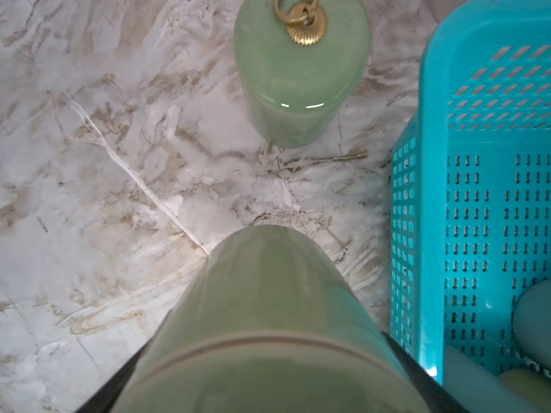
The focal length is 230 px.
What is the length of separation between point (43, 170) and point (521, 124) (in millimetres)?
430

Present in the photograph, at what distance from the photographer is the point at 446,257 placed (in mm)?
216

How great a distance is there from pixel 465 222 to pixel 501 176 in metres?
0.051

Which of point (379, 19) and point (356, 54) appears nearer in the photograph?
point (356, 54)

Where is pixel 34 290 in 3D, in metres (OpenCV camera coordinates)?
(-0.236, 0.077, 0.218)

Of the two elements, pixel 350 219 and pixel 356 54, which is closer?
pixel 356 54

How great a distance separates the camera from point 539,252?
0.217 m

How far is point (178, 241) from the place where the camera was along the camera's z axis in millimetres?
219

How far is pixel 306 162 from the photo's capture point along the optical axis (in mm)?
220

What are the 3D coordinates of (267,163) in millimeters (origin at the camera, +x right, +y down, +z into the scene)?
(-8, -37, 220)

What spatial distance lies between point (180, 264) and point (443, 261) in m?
0.205

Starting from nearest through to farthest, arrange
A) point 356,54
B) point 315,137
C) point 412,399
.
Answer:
point 412,399 → point 356,54 → point 315,137

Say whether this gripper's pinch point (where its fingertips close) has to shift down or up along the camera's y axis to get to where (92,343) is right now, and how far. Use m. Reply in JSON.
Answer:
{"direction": "down", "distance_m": 0.072}

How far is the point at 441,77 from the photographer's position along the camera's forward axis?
11.8cm

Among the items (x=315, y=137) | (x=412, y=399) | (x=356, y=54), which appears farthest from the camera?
(x=315, y=137)

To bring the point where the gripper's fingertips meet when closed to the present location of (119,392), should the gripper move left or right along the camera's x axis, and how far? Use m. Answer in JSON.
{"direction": "left", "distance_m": 0.040}

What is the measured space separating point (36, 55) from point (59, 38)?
2.7 cm

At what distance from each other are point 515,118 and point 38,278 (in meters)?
0.443

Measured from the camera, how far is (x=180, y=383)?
0.059m

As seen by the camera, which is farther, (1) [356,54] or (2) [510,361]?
(2) [510,361]

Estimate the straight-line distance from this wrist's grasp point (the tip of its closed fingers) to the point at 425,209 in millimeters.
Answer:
97

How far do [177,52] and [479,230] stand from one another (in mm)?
321

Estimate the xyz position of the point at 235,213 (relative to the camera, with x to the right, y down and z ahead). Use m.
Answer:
(-0.038, 0.007, 0.220)

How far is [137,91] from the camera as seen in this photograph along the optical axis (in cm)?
22.0

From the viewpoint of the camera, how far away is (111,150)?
220mm

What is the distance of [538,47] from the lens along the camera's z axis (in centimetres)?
13.4

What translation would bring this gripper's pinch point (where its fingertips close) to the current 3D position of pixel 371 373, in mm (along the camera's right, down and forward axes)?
(31, -6, -24)
